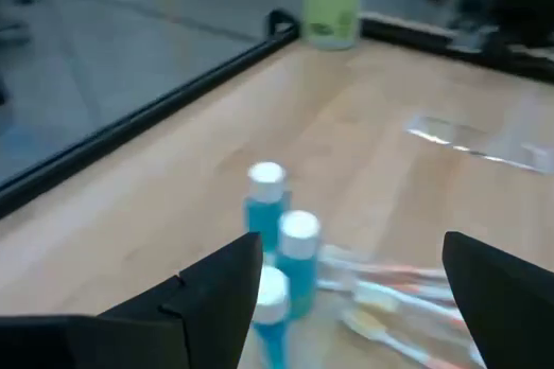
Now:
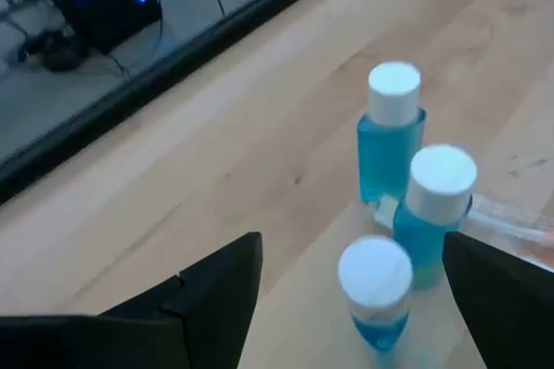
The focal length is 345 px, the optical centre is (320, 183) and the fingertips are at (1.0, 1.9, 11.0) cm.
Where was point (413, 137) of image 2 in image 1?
[283, 208]
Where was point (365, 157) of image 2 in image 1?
[253, 224]
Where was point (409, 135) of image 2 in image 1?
[280, 207]
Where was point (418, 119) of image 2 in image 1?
[285, 197]
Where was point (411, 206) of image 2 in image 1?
[283, 250]
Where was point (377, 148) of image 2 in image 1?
[260, 218]
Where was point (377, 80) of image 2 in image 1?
[255, 173]
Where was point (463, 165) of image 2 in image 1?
[310, 221]
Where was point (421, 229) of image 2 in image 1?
[293, 265]
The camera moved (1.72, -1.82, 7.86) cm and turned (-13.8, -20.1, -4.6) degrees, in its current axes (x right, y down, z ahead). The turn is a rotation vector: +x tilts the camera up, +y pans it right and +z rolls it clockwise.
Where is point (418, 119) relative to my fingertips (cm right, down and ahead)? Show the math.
Match in image 1: (285, 197)
Lens distortion: small
With the camera's turn undone = (285, 197) rotated by (13.8, 20.1, 4.6) degrees = (411, 113)
Disparity in x = 411 - 418 = -7 px, too small to triangulate
Estimated depth ≈ 16.3 cm
Right of the camera = (x - centre x) × depth / focal length = (418 - 320) × 16.3 / 345 = 4.6 cm
Down from the camera = (y - centre y) × depth / focal length = (119 - 183) × 16.3 / 345 = -3.0 cm
Offset = (right, down, depth) - fingertips = (4.6, -3.0, 16.3) - (1.0, 1.9, 11.0) = (3.6, -4.9, 5.3) cm
If I closed now, would that point be between the fingertips? no
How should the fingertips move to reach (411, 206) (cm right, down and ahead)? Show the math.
Match in image 1: (283, 250)
Lens distortion: small
With the camera's turn undone = (283, 250) rotated by (13.8, 20.1, 4.6) degrees = (404, 168)
Disparity in y = 168 - 206 = -38 px
Pixels from centre = 168 - 183 = -15 px
Depth = (focal length × move down - pixels from centre × move ahead) / disparity = (345 × (-1.82) - (-15) × 7.86) / (-38) = (-627.9 - (-117.9)) / (-38) = -510 / (-38) = 13.4 cm
Right of the camera = (x - centre x) × depth / focal length = (411 - 320) × 13.4 / 345 = 3.5 cm
Down from the camera = (y - centre y) × depth / focal length = (206 - 183) × 13.4 / 345 = 0.9 cm
Offset = (right, down, depth) - fingertips = (3.5, 0.9, 13.4) - (1.0, 1.9, 11.0) = (2.5, -1.0, 2.4) cm
If I closed now, would that point be between the fingertips? no
